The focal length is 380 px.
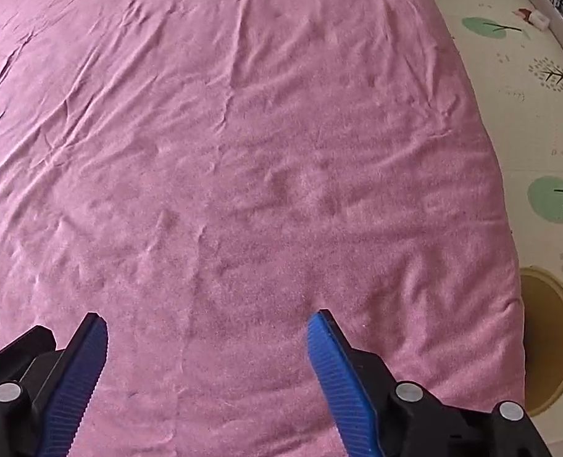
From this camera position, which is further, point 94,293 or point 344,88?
point 344,88

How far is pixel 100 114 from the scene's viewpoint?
1.829ft

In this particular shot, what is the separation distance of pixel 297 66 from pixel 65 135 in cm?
40.2

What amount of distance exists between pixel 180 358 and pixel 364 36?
536 millimetres

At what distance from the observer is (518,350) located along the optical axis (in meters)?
0.351

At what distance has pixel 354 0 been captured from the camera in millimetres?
586

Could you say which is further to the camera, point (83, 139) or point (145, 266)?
point (83, 139)

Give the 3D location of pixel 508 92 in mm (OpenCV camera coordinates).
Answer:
(817, -454, 1092)

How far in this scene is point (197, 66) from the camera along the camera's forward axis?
564mm

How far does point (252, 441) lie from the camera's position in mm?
338

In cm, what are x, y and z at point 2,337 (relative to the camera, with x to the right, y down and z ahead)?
(-39.0, 16.2, 41.8)

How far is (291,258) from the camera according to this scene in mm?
417

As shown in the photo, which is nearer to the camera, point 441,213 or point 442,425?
point 442,425

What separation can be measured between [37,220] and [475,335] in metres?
0.608

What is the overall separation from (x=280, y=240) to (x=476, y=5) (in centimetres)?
156.6

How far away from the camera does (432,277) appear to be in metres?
0.395

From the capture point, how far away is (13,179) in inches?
20.88
